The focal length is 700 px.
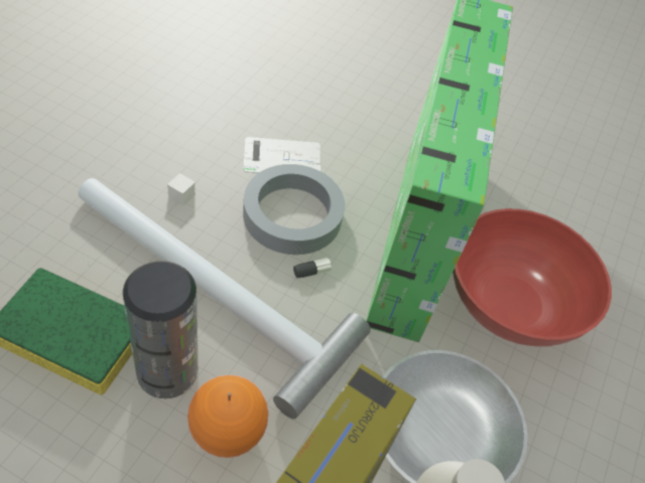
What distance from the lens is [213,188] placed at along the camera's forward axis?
75.0 centimetres

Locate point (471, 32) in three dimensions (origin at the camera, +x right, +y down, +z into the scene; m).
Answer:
(0.136, -0.191, 0.640)

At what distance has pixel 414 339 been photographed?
66.1cm

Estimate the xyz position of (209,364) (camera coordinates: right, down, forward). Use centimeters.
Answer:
(-10.1, 11.0, 62.1)

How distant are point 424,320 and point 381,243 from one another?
126mm

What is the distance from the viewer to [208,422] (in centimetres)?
53.3

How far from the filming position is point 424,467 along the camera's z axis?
1.914 feet

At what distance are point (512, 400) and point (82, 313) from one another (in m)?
0.38

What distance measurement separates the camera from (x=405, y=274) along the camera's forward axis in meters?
0.59

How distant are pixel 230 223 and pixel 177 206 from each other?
59 millimetres

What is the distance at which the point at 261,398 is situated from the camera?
1.823 feet

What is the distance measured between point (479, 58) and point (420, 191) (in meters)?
0.17

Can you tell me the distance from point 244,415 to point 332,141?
385mm

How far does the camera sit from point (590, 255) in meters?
0.69

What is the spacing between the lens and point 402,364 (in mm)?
621

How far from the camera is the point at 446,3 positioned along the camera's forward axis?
103.2 cm

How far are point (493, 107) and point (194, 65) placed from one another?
0.43 m

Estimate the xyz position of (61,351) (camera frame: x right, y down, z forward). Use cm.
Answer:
(-21.8, 9.2, 58.1)
